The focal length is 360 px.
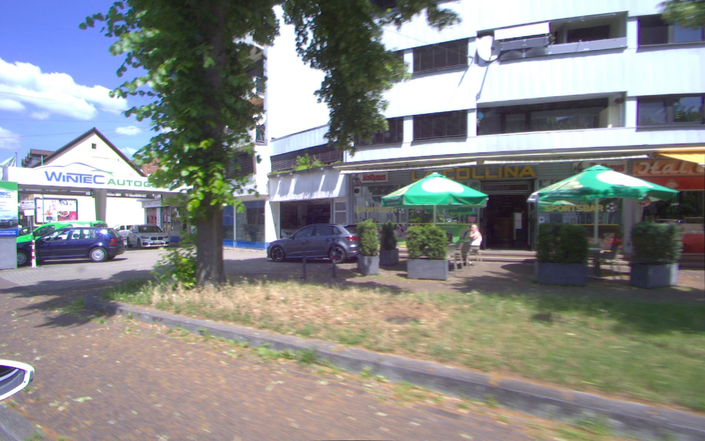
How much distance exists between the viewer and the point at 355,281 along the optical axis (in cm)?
929

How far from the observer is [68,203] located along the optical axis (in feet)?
140

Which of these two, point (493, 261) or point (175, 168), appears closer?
point (175, 168)

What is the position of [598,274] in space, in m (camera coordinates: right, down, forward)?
(6.65, 1.23, 9.75)

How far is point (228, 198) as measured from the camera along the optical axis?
18.1ft

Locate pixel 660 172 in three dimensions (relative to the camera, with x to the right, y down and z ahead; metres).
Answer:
(10.37, -1.76, 12.14)

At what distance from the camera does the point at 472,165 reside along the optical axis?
42.1 ft

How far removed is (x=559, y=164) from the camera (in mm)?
13016

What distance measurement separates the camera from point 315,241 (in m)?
13.4

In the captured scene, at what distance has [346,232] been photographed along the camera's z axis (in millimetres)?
12989

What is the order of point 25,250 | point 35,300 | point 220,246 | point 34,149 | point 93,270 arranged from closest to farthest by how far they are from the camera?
point 220,246 < point 35,300 < point 93,270 < point 25,250 < point 34,149

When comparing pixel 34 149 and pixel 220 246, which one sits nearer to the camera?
pixel 220 246

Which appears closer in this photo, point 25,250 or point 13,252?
point 13,252

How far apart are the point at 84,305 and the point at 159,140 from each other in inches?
126

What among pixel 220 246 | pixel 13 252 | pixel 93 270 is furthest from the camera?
pixel 13 252

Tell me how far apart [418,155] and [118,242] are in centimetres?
1313

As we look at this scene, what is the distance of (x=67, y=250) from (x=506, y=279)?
16.2m

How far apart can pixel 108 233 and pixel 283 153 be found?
881 centimetres

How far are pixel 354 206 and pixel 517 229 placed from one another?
22.2 feet

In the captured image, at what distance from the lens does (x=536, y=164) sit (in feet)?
40.2

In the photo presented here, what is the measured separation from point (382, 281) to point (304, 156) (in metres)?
14.5

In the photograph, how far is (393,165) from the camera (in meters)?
14.1

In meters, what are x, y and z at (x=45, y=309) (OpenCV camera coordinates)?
(-5.51, 1.42, 6.46)
